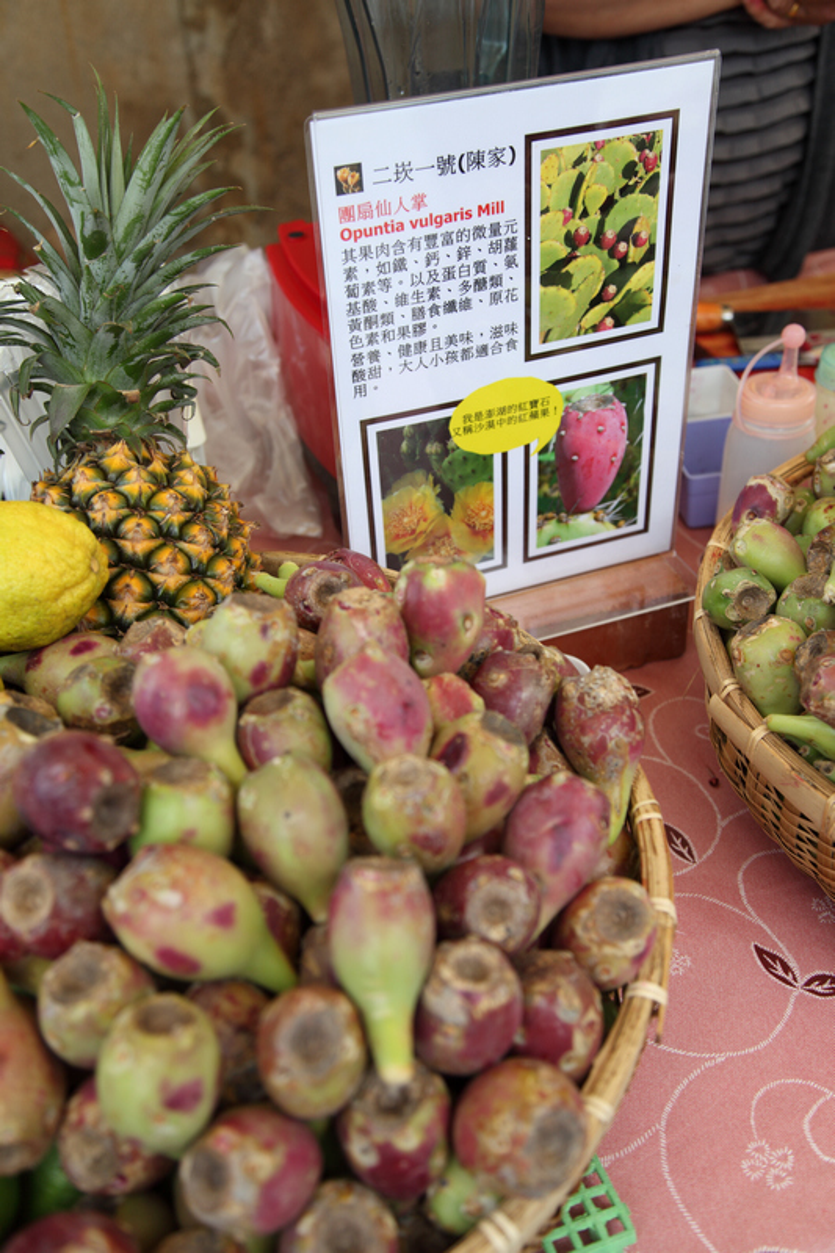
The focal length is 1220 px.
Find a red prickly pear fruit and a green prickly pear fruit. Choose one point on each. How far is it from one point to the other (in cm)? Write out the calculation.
Red prickly pear fruit: pixel (383, 953), depth ~ 36.6 cm
Green prickly pear fruit: pixel (160, 1073), depth ~ 35.3 cm
Difference across the image ~ 7.2 cm
Depth difference = 36.6 - 35.3 = 1.3 cm
Distance = sqrt(difference across the image**2 + depth difference**2) = sqrt(7.2**2 + 1.3**2) = 7.3 cm
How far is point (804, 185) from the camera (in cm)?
101.9
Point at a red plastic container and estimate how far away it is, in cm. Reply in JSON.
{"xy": [303, 340], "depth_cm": 74.0}
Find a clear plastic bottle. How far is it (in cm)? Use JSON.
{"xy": [768, 418], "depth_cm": 68.2}
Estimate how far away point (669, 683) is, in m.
0.672
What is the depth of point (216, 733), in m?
0.415
